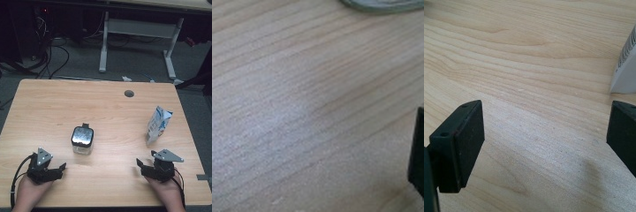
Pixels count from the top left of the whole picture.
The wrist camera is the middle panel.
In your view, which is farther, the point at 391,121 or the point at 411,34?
the point at 411,34

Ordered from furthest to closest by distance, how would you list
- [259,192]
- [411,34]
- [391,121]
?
[411,34]
[391,121]
[259,192]

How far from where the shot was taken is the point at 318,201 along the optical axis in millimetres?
105

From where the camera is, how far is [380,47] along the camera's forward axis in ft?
0.465

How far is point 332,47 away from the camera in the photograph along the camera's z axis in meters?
0.138

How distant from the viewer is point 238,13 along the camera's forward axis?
14.0 centimetres

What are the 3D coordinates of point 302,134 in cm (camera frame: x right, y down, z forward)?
(-0.6, 1.0, 11.5)

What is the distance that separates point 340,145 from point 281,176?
0.022 meters

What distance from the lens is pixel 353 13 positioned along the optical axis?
14.9cm

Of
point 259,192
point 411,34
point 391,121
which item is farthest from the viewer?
point 411,34

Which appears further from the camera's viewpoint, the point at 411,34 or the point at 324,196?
the point at 411,34

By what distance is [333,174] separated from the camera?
110 mm

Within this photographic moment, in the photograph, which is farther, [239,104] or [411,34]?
[411,34]

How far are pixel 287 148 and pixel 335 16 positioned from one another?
64 millimetres

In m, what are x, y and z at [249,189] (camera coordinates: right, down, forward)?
(-0.021, 0.025, 0.103)

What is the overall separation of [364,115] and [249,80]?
4.2cm

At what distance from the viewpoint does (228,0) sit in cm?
14.3

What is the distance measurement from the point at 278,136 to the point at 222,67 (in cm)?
3.4

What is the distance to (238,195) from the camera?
101 mm

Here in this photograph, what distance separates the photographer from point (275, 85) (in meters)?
0.124

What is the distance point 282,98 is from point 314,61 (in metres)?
0.021

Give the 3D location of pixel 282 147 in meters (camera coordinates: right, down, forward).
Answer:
(-0.012, 0.013, 0.112)

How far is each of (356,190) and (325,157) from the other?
1.4 centimetres
